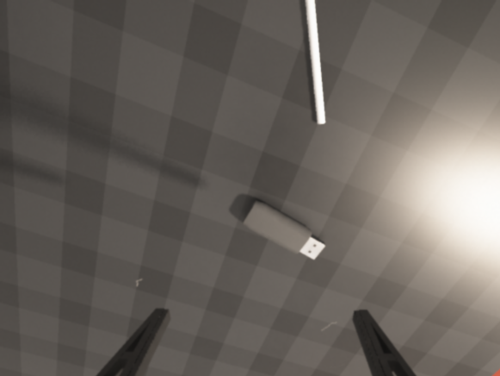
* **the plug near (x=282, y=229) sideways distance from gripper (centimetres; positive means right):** 1
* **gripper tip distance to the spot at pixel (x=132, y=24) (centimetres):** 14
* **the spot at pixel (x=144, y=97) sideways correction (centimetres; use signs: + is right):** -6
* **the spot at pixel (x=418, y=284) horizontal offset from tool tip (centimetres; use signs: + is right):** 10
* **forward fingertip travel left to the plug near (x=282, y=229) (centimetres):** 6
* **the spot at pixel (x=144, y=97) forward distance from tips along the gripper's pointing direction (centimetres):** 7
